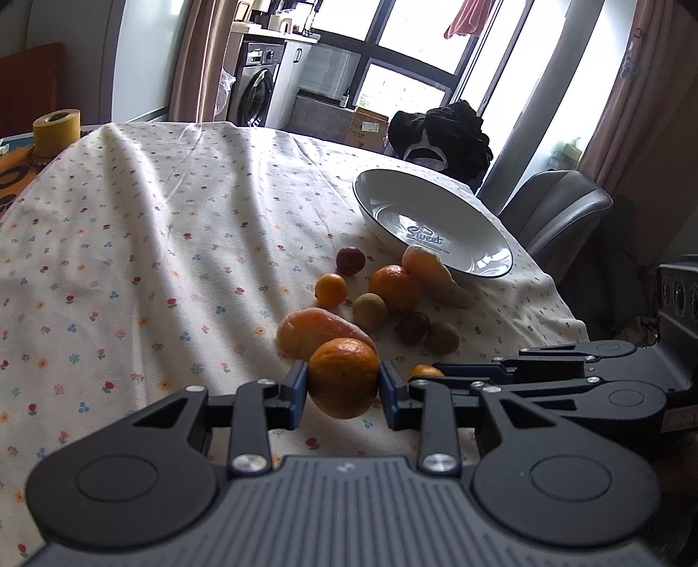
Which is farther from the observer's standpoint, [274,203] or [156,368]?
[274,203]

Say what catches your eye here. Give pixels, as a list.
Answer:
- grey chair (563,210)

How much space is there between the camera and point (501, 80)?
1517 mm

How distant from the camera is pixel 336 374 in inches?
5.20

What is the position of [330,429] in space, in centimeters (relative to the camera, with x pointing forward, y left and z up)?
(18.3, 0.9, -8.3)

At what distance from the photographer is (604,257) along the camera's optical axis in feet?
3.527

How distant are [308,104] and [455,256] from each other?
2713 millimetres

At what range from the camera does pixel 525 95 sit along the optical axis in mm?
1225

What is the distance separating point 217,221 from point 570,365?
0.311 meters

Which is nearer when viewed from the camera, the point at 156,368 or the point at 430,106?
the point at 156,368

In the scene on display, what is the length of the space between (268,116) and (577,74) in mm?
1972

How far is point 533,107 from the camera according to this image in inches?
41.07

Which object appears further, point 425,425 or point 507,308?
point 507,308

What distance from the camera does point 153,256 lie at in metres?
0.218

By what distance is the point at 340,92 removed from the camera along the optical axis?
2.541 m

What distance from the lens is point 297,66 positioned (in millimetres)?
2091

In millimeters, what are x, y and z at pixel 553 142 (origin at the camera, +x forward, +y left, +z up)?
(1116, -935, 663)

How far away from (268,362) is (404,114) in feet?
4.325
